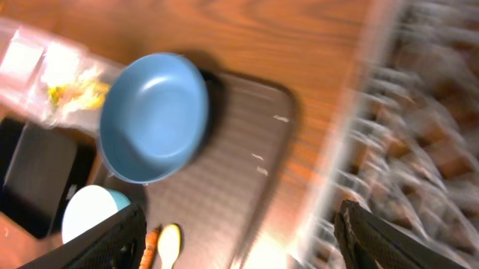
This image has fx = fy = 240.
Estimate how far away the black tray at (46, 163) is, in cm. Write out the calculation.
Real span ≈ 19.9 cm
Edges: (18, 223), (51, 130)
Apparent span = sqrt((51 - 18)^2 + (223 - 130)^2) = 99 px
Depth = focal length * real span / apparent span = 240 * 19.9 / 99 = 48.2 cm
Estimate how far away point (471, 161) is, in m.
0.24
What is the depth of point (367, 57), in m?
0.31
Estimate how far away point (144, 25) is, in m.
0.47
